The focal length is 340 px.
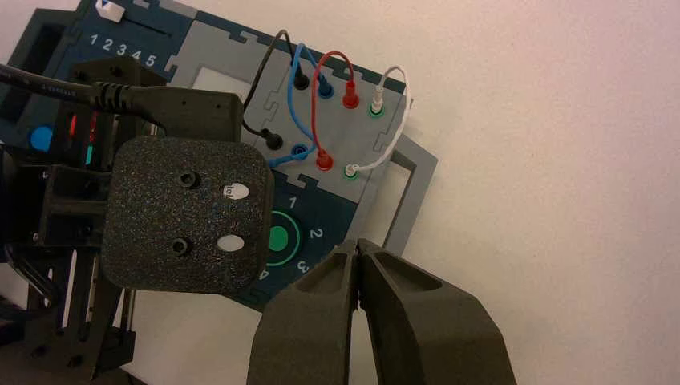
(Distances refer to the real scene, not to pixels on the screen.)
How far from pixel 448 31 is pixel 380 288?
36.5 centimetres

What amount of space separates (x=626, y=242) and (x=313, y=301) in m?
0.394

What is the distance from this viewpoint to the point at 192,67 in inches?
11.74

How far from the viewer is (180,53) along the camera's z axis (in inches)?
11.83

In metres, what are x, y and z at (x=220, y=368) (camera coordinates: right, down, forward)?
(-0.122, 0.185, 0.350)

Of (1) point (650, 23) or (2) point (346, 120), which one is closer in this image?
(2) point (346, 120)

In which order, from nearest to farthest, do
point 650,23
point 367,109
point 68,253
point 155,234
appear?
point 155,234 < point 68,253 < point 367,109 < point 650,23

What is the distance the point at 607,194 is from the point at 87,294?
0.437 meters

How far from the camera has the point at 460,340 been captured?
0.070m

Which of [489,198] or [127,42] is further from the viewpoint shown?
[489,198]

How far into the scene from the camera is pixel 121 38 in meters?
0.305

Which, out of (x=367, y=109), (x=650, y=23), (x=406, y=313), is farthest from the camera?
(x=650, y=23)

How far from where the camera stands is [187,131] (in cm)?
10.8

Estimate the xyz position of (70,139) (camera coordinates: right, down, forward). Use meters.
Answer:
(-0.134, -0.025, 0.169)

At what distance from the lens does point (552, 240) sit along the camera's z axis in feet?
1.133

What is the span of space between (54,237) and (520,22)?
1.460 ft

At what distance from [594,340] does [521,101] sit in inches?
9.91

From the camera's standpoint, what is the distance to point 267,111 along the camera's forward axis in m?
0.289

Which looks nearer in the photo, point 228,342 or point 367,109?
point 367,109

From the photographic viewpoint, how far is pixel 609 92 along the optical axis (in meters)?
0.360

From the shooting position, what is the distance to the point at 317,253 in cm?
27.2

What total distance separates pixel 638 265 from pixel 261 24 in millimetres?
476

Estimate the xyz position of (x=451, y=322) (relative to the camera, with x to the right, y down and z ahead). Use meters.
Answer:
(0.024, 0.028, 0.073)
